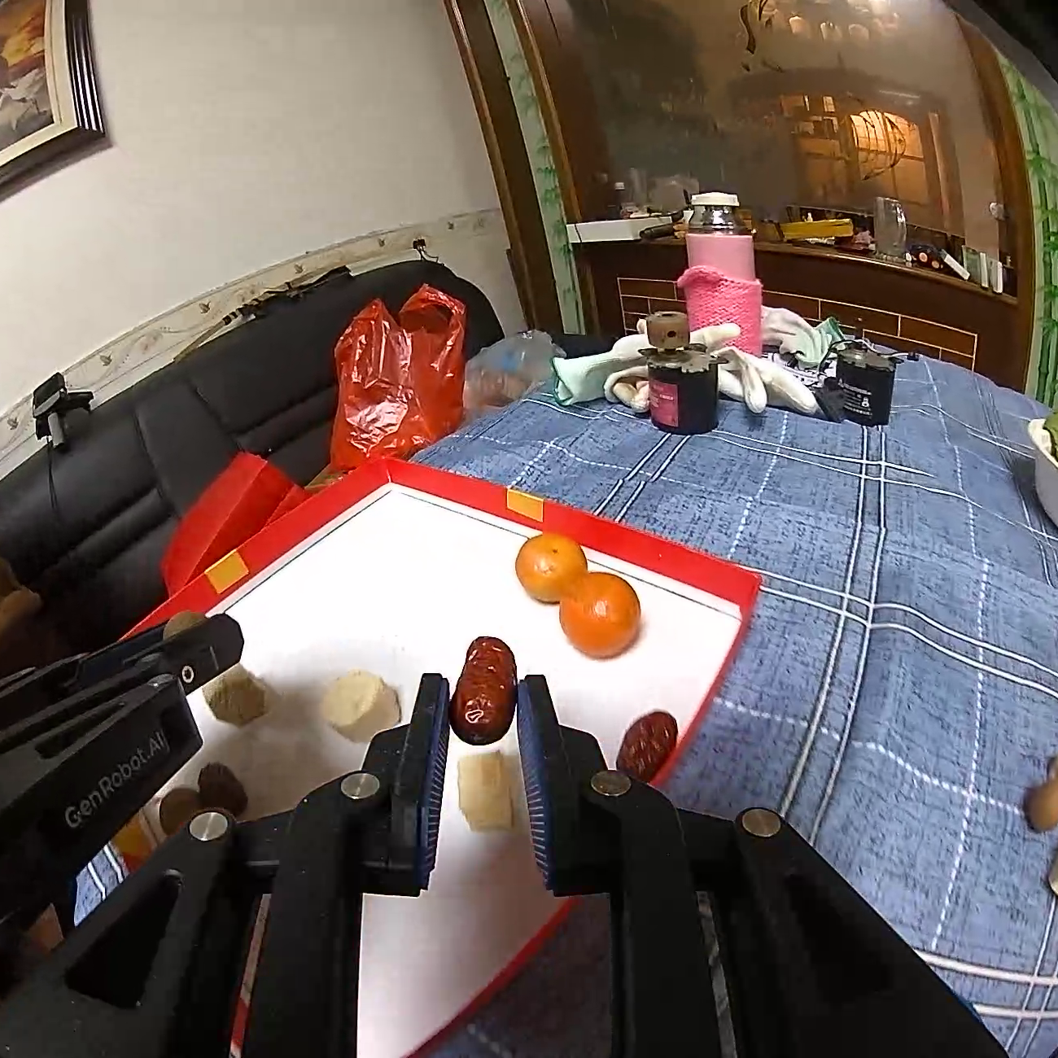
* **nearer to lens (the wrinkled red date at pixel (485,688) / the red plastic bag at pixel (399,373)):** the wrinkled red date
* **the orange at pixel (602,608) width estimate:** 3.0 centimetres
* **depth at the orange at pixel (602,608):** 17.5 centimetres
